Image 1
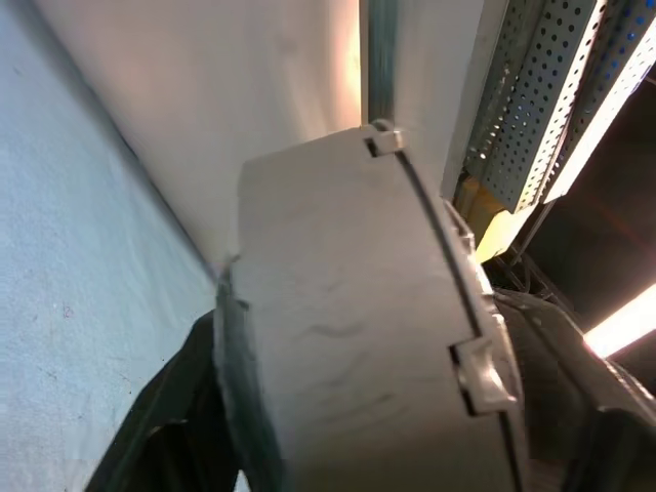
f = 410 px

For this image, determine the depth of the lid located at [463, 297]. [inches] 2.5 inches.
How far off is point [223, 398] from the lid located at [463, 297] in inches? 1.7 inches.
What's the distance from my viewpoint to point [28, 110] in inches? 14.2 inches.
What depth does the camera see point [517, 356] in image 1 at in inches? 2.7 inches.
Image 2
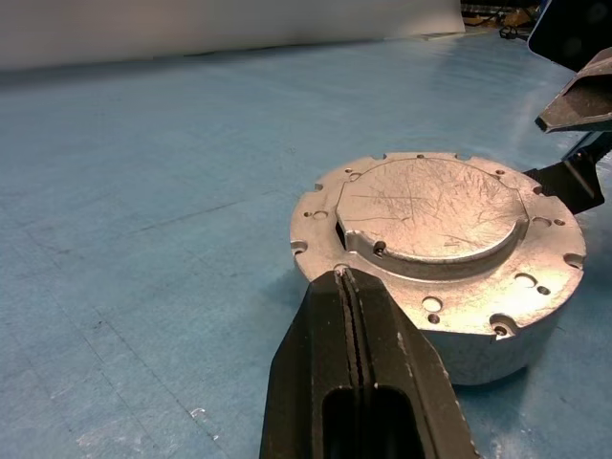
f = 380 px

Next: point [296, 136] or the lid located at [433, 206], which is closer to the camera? The lid located at [433, 206].
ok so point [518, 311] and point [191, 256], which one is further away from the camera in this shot Point [191, 256].
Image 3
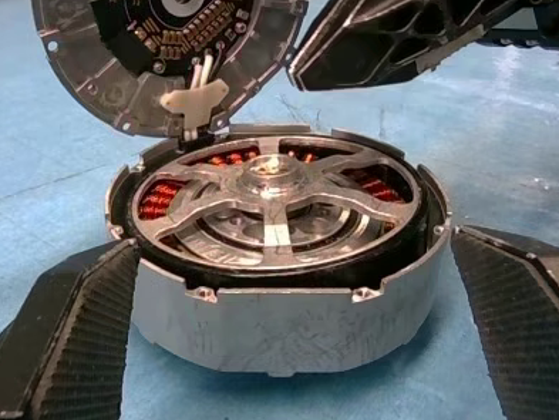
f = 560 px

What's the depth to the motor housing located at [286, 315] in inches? 4.6 inches.
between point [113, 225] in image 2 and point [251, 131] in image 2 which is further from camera Point [251, 131] in image 2.
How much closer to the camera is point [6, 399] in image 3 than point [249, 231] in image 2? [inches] 4.8 inches.
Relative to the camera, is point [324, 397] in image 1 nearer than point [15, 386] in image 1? Yes.
